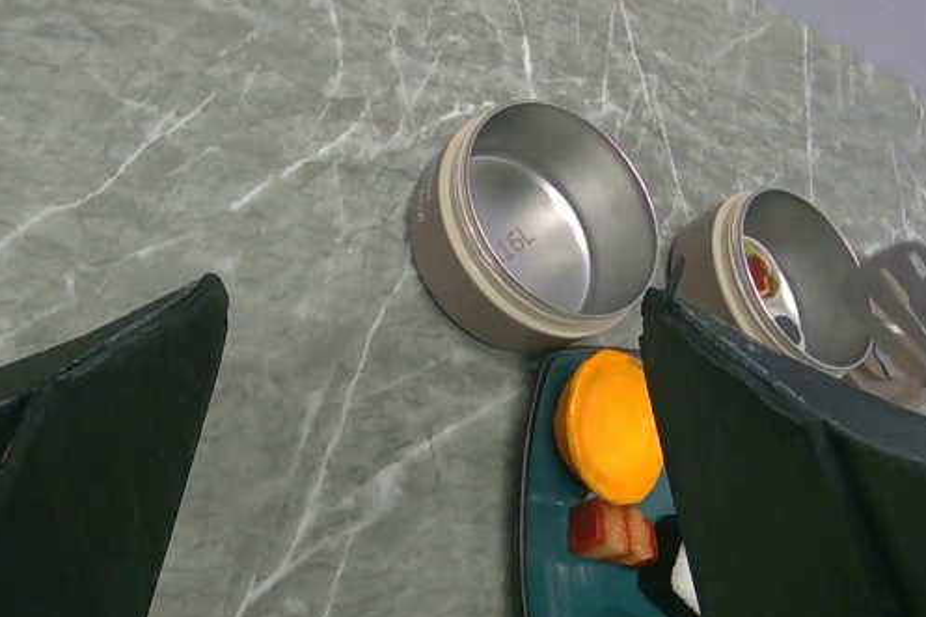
Relative to the gripper, the teal plate seen at (571, 595) is on the right.
